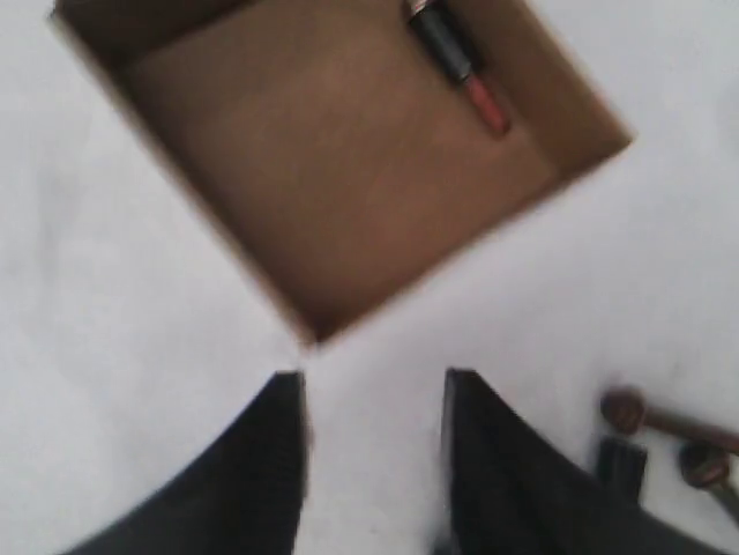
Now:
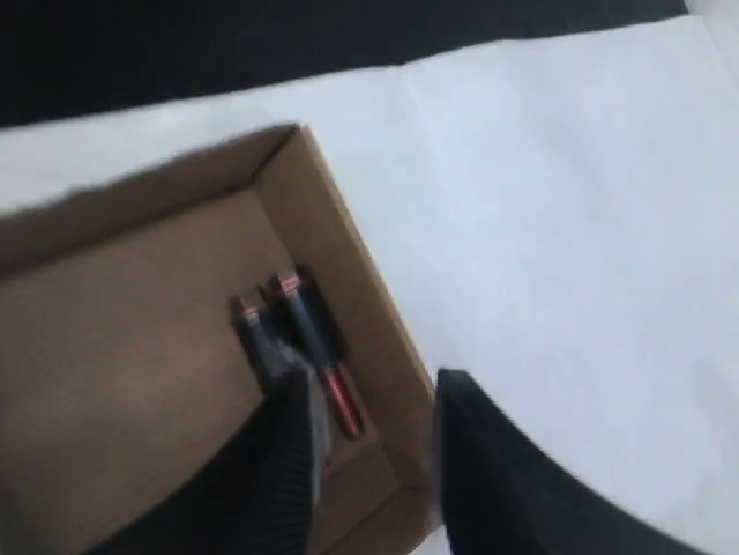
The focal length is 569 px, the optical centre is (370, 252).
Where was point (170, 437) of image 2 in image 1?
[352, 150]
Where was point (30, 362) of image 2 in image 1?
[233, 88]
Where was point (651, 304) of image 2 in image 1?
out of view
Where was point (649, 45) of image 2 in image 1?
out of view
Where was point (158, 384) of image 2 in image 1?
[336, 105]
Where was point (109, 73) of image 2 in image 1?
out of view
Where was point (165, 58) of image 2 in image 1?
out of view
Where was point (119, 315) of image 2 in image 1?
[295, 46]
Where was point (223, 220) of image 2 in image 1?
out of view
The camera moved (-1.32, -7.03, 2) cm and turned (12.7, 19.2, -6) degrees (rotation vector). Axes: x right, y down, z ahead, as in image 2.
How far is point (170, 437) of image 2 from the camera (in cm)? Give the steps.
In image 1: (352, 150)
Lens distortion: small
With the camera's turn undone = (352, 150) rotated by (-12.7, -19.2, 6) degrees = (158, 264)
Parallax in y = 264 - 437 = -173 px
Pixels from centre = 264 - 252 = 12 px
Depth = (focal length · move down - pixels from centre · move ahead) / parallax = (569 · (-7.03) - 12 · 2) / (-173) = (-4000.07 - 24) / (-173) = -4024.07 / (-173) = 23.3 cm
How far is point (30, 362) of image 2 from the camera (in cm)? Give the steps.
In image 1: (233, 88)
Lens distortion: small
With the camera's turn undone = (233, 88) rotated by (-12.7, -19.2, 6) degrees = (30, 180)
Parallax in y = 180 - 362 = -182 px
Pixels from centre = 180 - 252 = -72 px
Depth = (focal length · move down - pixels from centre · move ahead) / parallax = (569 · (-7.03) - (-72) · 2) / (-182) = (-4000.07 - (-144)) / (-182) = -3856.07 / (-182) = 21.2 cm
